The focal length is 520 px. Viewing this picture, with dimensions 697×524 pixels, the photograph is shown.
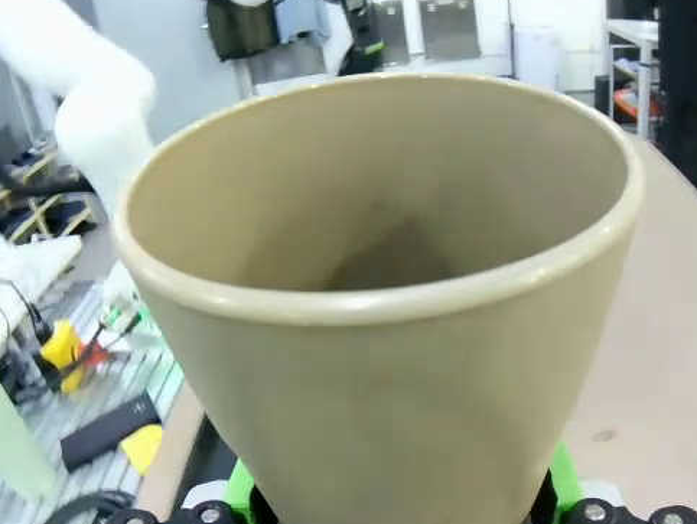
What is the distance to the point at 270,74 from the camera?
4.01 meters

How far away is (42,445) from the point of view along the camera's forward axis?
2.046ft

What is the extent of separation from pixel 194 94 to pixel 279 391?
4.43 m

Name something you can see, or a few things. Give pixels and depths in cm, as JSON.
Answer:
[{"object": "held cup", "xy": [386, 324], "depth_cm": 5.2}]

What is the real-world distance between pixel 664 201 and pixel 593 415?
0.37m

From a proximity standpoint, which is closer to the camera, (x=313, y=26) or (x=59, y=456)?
(x=59, y=456)

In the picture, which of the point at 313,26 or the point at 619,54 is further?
the point at 313,26

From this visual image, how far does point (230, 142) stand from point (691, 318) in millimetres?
449

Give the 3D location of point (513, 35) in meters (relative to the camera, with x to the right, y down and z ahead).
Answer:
(1.182, -1.700, 3.503)

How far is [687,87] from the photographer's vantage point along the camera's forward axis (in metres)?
1.63

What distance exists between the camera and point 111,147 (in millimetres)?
612

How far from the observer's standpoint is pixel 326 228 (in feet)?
0.41

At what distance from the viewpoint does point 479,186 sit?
0.11 meters

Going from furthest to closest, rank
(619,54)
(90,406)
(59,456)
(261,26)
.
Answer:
(261,26) → (619,54) → (90,406) → (59,456)

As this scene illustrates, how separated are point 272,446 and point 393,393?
0.079ft

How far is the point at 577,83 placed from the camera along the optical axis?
380.6 cm

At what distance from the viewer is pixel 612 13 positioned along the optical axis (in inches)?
135.93

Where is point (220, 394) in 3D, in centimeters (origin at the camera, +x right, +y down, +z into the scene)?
(-1.8, 1.8, 6.8)
